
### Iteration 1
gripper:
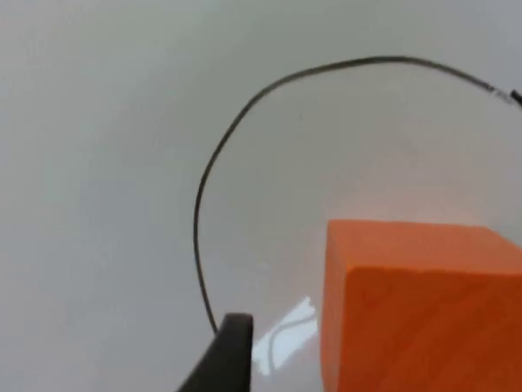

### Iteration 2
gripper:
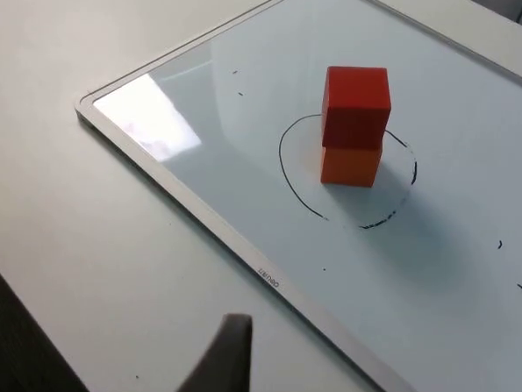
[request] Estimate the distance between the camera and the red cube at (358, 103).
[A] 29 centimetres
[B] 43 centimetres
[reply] B
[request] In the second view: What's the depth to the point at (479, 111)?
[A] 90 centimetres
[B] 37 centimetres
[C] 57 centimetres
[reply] C
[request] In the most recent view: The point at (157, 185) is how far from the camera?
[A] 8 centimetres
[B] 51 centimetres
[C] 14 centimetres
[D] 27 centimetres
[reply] B
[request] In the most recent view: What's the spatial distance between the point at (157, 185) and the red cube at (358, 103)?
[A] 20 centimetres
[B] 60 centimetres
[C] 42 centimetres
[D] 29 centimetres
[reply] A
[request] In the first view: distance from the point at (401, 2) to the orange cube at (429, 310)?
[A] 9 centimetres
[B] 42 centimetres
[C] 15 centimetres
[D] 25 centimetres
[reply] A
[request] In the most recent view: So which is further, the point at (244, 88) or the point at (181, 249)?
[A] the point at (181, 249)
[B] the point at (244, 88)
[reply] B
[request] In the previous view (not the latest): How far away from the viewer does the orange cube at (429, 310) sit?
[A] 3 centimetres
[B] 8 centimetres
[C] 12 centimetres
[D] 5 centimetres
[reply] C
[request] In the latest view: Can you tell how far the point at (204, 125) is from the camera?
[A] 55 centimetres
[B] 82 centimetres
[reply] A
